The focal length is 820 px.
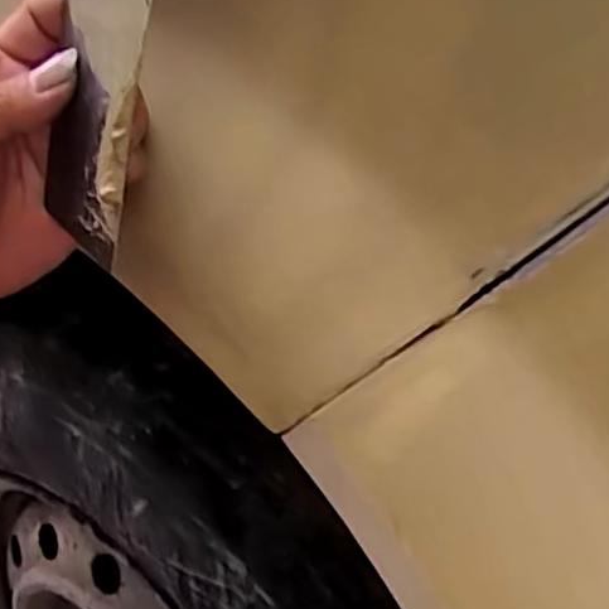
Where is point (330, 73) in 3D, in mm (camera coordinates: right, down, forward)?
(9, -81, 290)

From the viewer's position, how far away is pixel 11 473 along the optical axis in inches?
21.77

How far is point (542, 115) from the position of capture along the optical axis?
0.854ft

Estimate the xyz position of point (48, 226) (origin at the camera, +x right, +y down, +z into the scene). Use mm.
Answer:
(-101, -31, 318)

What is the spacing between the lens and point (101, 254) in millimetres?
284

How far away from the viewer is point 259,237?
307mm

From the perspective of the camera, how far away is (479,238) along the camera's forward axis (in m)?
0.276

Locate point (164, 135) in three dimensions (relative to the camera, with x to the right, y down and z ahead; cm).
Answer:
(-5.3, -6.4, 30.9)

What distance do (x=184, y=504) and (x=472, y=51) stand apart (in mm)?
273

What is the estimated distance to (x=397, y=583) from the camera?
0.312 metres

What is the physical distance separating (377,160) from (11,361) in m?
0.300

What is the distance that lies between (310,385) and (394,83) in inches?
4.47

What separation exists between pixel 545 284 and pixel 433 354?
4.6 cm

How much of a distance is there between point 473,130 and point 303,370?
10.7 cm

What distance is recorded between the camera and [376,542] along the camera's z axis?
0.312m

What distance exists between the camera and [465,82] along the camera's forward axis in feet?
0.890

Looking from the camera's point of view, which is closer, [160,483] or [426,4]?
[426,4]

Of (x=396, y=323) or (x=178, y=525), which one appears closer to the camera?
(x=396, y=323)

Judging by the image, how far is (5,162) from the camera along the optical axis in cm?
30.0

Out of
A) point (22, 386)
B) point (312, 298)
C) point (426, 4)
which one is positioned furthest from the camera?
point (22, 386)

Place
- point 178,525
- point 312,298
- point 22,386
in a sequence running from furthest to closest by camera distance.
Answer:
point 22,386
point 178,525
point 312,298

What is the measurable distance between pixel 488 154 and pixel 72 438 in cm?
29.6

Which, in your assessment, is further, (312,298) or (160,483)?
(160,483)
